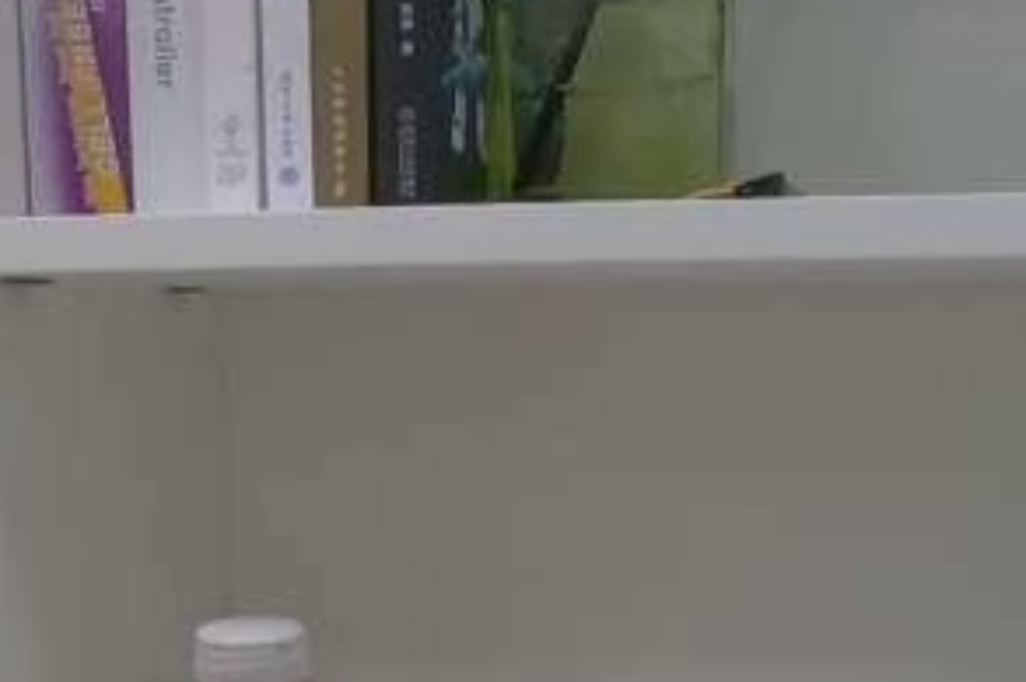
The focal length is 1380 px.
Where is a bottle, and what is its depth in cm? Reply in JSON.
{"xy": [611, 68], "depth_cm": 51.3}
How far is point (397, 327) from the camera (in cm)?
67.3
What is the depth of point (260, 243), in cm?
44.0
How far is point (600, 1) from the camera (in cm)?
51.0
